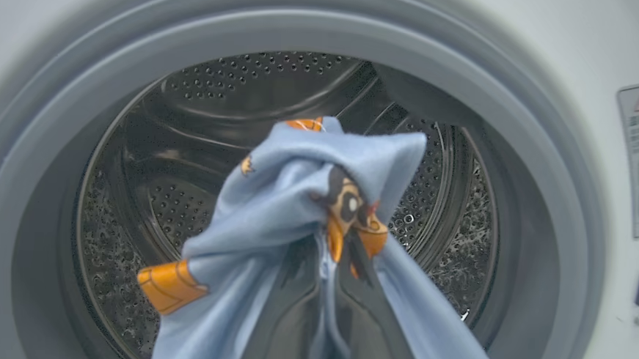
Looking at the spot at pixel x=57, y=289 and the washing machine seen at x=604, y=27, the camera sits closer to the washing machine seen at x=604, y=27.
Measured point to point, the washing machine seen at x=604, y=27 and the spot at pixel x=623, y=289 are 0.13 meters apart.
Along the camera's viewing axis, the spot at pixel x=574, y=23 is 0.14 meters out.
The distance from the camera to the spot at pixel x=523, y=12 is 0.14 meters.
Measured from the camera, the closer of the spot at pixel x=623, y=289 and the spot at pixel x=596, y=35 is the spot at pixel x=596, y=35.
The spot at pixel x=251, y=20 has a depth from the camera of 0.14 meters.
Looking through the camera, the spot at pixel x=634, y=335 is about 0.18 meters away.
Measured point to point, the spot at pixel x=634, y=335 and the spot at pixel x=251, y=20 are 0.25 meters apart.
